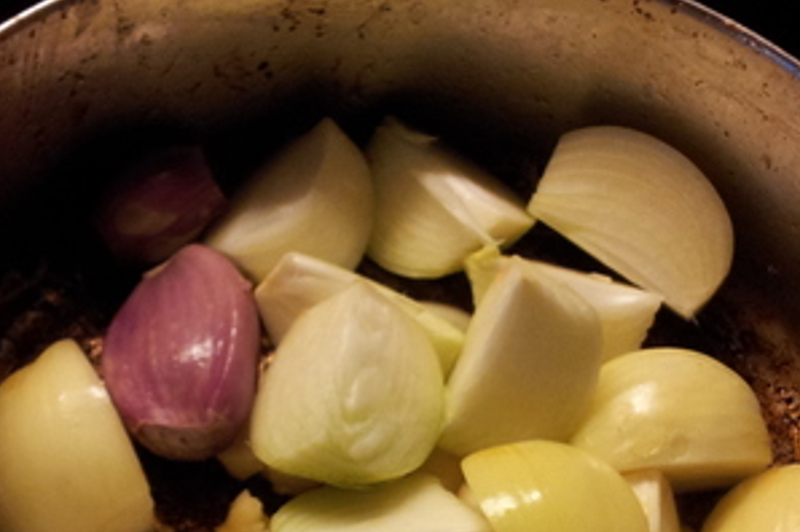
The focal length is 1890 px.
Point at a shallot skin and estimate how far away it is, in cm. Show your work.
Location: (186, 356)
Edge pixels: (173, 458), (197, 243)
Size in the image = √((197 − 173)² + (458 − 243)²) = 216 px
True size ≈ 4.8 cm
Depth = focal length × true size / size in the image = 1890 × 4.8 / 216 = 42.0 cm
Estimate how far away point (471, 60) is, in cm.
45.8
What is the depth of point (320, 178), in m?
0.444
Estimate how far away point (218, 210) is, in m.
0.450
